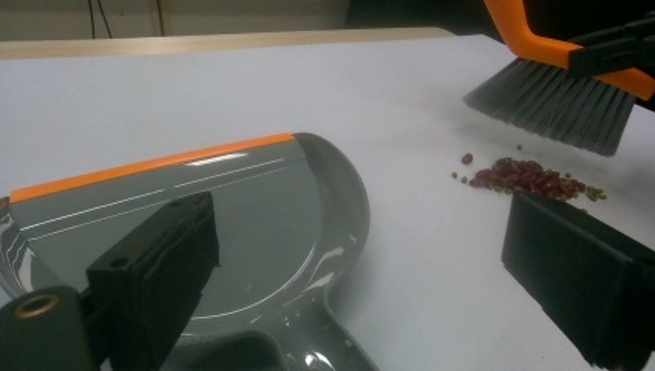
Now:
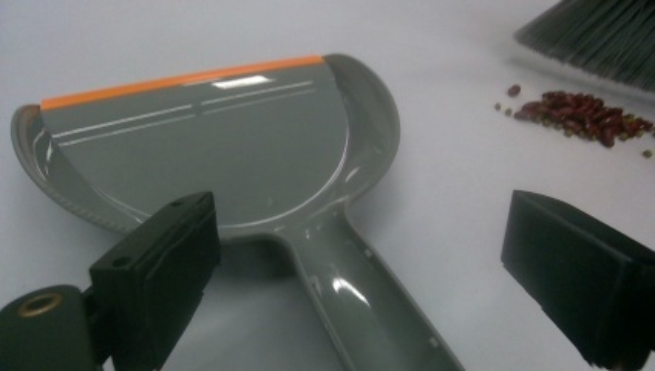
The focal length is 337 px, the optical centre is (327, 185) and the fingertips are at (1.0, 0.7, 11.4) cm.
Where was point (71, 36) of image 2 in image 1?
[44, 121]
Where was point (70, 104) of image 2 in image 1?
[41, 194]
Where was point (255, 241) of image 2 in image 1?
[235, 340]
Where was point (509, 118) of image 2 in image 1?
[465, 185]
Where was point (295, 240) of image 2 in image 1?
[275, 329]
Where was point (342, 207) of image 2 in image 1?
[319, 291]
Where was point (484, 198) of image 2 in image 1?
[452, 266]
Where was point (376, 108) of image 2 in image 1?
[344, 185]
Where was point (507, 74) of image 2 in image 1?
[460, 142]
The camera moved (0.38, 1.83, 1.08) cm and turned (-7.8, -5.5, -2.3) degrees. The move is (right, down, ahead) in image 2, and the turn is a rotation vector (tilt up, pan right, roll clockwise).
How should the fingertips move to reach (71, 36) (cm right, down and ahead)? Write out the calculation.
In image 1: (44, 121)
Lens distortion: small
Corrected for the turn = (44, 121) rotated by (7.8, 5.5, 2.3) degrees = (90, 68)
Shift in y = 68 - 36 = 32 px
Pixels from centre = 68 - 185 = -117 px
Depth = (focal length * move down - pixels from centre * move ahead) / shift = (337 * 1.83 - (-117) * 1.08) / 32 = (616.71 - (-126.36)) / 32 = 743.07 / 32 = 23.2 cm
Right of the camera ~ -17.9 cm
Down from the camera ~ -10.4 cm
From the fingertips = (right, down, depth) - fingertips = (-17.9, -10.4, 23.2) - (1.0, 0.7, 11.4) = (-18.9, -11.1, 11.8) cm
Is that point where the fingertips would close? no
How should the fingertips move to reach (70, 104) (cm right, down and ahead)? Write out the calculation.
In image 1: (41, 194)
Lens distortion: small
Corrected for the turn = (41, 194) rotated by (7.8, 5.5, 2.3) degrees = (92, 139)
Shift in y = 139 - 104 = 35 px
Pixels from centre = 139 - 185 = -46 px
Depth = (focal length * move down - pixels from centre * move ahead) / shift = (337 * 1.83 - (-46) * 1.08) / 35 = (616.71 - (-49.68)) / 35 = 666.39 / 35 = 19.0 cm
Right of the camera ~ -14.7 cm
Down from the camera ~ -4.7 cm
From the fingertips = (right, down, depth) - fingertips = (-14.7, -4.7, 19.0) - (1.0, 0.7, 11.4) = (-15.7, -5.4, 7.6) cm
Is that point where the fingertips would close? no
